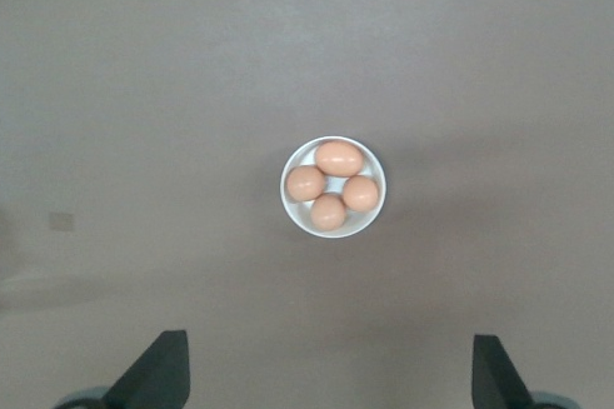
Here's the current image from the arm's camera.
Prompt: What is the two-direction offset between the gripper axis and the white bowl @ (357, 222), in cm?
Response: right 0.3 and down 4.9

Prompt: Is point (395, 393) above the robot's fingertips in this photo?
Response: no

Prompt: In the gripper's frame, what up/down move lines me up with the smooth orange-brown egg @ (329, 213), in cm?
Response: down 3.6

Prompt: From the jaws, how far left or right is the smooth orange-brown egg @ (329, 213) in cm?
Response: left 2.8

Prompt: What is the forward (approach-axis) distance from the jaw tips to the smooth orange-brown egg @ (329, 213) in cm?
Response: 38.4

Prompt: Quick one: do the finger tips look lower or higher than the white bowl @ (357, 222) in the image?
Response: lower

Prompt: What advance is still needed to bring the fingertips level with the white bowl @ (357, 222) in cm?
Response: 39.6

